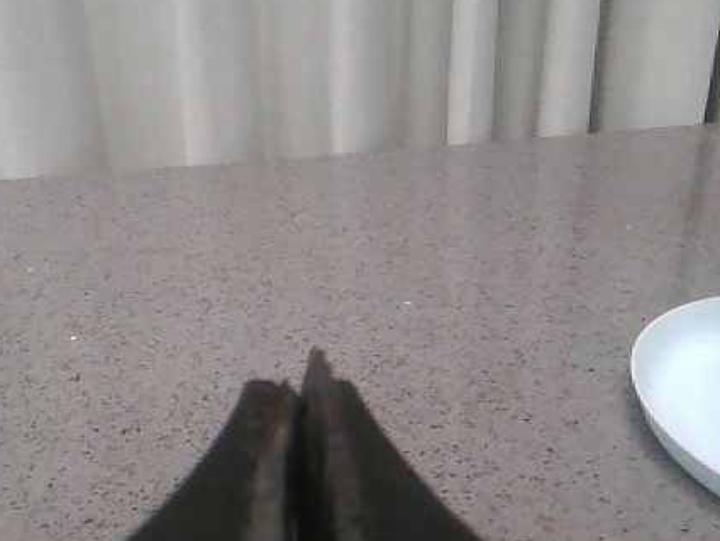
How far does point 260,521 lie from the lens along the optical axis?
7.7cm

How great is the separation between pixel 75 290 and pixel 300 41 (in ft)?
1.026

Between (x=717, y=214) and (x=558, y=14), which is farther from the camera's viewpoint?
(x=558, y=14)

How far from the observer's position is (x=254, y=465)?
0.089 meters

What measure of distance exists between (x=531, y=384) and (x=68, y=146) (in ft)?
1.535

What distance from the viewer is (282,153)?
757 mm

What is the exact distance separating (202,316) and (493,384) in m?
0.176

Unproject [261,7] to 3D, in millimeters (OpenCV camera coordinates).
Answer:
(-84, -224, 701)

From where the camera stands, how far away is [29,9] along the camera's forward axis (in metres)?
0.647

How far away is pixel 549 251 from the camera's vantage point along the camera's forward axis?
0.565 meters

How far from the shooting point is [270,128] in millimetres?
747

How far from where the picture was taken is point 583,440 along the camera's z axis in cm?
39.2

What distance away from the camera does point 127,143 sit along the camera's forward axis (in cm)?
72.6

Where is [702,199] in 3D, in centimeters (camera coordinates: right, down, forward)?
(25.4, -5.3, 64.1)

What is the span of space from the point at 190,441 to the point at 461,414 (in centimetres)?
13.0

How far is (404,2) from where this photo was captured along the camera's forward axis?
722 mm

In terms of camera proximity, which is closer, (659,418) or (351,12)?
(659,418)

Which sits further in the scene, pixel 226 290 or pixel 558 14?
pixel 558 14

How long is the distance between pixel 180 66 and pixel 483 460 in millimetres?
452

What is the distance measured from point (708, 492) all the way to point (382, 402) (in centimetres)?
14.7

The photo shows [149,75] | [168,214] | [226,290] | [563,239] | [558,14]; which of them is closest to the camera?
[226,290]

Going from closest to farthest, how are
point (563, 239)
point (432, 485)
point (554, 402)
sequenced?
point (432, 485)
point (554, 402)
point (563, 239)

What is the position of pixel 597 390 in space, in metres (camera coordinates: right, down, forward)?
(0.117, 0.060, 0.425)
